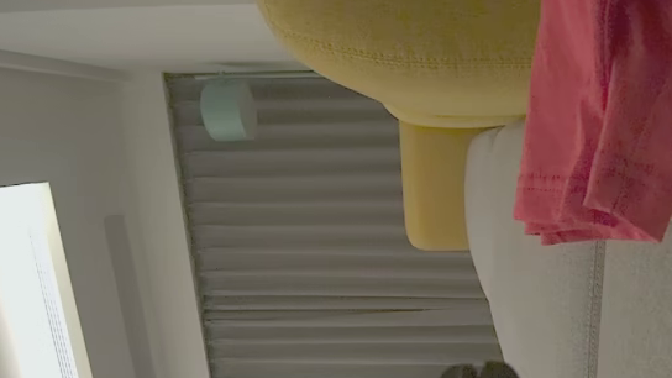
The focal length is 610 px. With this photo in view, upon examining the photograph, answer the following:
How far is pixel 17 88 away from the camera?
3.222m

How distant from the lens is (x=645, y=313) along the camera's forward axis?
0.958ft

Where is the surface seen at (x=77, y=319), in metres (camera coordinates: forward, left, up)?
(3.418, 1.321, -0.689)

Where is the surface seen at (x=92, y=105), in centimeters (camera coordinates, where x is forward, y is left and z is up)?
(378.7, 127.0, 40.7)

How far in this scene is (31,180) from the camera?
127.75 inches

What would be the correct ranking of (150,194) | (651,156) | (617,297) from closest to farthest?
(651,156) → (617,297) → (150,194)

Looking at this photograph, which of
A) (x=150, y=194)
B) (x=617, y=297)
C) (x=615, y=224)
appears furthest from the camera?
(x=150, y=194)

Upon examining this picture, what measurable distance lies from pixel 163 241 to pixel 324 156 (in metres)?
1.135

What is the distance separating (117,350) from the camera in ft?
12.536

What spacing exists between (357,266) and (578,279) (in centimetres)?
342.3

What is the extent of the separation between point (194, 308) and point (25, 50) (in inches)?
69.96

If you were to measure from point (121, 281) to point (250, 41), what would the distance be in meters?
1.914

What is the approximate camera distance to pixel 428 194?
3038mm

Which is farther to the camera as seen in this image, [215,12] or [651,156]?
[215,12]

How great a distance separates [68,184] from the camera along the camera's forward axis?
11.557 feet

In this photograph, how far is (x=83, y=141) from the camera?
3.689m

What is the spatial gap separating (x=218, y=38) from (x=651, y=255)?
2.514m

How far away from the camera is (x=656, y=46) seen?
0.183 meters

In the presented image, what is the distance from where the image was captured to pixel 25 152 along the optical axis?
3.220 meters

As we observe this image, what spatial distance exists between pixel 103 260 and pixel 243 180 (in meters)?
0.926

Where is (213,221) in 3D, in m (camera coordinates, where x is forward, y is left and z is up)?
(4.157, 0.756, -0.226)

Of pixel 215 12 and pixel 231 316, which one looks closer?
pixel 215 12

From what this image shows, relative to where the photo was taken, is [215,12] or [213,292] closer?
[215,12]
